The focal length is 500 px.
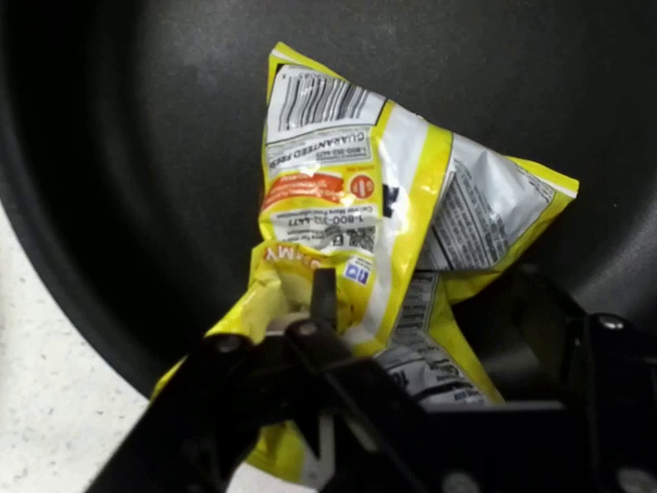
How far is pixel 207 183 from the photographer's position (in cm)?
20.4

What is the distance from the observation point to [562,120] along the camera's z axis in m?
0.20

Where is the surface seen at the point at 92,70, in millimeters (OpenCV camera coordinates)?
(-88, -66, 188)

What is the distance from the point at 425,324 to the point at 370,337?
25 mm

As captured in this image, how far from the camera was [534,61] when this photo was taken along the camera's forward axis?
19.9 centimetres

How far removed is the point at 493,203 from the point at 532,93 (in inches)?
2.74

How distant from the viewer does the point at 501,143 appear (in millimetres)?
203

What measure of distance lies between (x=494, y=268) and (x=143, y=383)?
0.12 metres

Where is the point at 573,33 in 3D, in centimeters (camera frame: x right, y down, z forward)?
(9.7, -8.5, 19.6)

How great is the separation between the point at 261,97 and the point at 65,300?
0.10 meters

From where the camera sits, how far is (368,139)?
0.16m

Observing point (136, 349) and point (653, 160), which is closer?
point (136, 349)

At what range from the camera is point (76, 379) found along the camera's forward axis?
224 mm

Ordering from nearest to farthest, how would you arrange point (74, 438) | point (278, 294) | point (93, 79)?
1. point (278, 294)
2. point (93, 79)
3. point (74, 438)

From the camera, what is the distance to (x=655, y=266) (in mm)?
201

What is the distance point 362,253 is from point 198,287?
82mm

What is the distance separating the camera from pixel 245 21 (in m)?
0.20

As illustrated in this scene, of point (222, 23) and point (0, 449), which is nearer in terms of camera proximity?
point (222, 23)

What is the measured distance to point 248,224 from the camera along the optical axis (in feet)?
0.68

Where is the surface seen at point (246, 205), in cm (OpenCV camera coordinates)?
(-3.4, -1.7, 20.6)

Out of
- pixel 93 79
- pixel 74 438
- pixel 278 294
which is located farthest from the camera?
pixel 74 438

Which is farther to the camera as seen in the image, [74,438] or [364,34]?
[74,438]

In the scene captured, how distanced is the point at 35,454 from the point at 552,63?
0.28m
